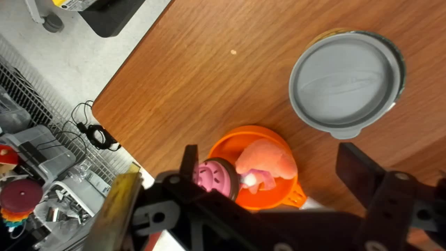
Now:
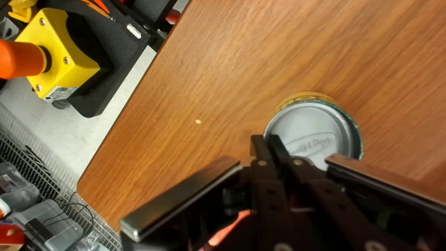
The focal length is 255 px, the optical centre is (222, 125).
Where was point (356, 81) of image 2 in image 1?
[416, 25]
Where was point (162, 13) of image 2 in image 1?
out of view
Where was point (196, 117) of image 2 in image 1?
[232, 47]
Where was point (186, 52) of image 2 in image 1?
out of view
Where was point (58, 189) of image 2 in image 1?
[51, 116]
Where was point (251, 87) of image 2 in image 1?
[299, 19]
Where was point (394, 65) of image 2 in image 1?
out of view
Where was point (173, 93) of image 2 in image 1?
[210, 16]
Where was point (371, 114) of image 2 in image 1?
[422, 64]
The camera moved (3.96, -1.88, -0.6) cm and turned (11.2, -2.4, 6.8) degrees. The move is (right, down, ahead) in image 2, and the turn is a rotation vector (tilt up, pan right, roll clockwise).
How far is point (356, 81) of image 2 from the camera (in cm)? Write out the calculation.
Match in image 1: (416, 25)
Lens distortion: small
With the camera's turn undone = (416, 25) rotated by (-11.2, 2.4, -6.8) degrees = (410, 55)
Disparity in x = 410 − 356 = 54 px
Pixels from centre = 410 − 222 = 188 px
Depth = (focal length × move right − pixels from centre × move ahead) / disparity = (255 × 3.96 − 188 × (-0.6)) / 54 = (1009.8 − (-112.8)) / 54 = 1122.6 / 54 = 20.8 cm
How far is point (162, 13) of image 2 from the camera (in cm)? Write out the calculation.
Match in image 1: out of view, so can't triangulate
Depth ≈ 29.5 cm
